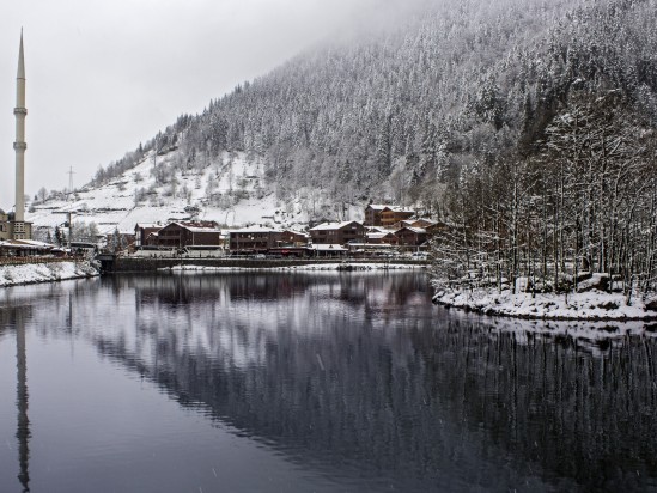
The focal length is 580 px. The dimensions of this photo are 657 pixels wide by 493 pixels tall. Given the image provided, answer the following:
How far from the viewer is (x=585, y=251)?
140 ft

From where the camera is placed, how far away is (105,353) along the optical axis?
29038mm

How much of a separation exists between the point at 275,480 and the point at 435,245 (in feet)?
151

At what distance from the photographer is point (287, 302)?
55.1 meters

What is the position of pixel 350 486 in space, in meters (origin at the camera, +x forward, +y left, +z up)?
(13.28, -0.48, -5.44)

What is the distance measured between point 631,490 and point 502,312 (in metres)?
29.0

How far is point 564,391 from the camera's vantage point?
21441 millimetres

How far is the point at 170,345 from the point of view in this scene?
31102mm

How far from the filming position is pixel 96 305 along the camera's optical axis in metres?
52.1

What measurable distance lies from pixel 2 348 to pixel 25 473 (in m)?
18.7

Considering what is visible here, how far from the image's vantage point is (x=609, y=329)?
115 ft

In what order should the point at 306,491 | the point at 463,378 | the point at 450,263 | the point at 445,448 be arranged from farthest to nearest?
1. the point at 450,263
2. the point at 463,378
3. the point at 445,448
4. the point at 306,491

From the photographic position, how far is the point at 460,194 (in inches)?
2363

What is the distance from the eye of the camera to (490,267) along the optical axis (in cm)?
5040

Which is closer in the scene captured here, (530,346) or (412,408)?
(412,408)

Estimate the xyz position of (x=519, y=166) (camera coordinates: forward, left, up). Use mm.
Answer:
(53225, -17071, 7110)

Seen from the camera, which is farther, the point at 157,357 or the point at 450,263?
the point at 450,263

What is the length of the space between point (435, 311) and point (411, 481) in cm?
3273

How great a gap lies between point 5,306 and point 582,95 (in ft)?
160

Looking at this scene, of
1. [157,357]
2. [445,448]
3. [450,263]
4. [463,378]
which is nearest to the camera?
[445,448]

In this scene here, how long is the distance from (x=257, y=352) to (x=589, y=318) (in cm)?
2180

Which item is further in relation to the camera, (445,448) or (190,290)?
(190,290)

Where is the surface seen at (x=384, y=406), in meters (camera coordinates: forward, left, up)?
(19.59, -1.86, -5.33)
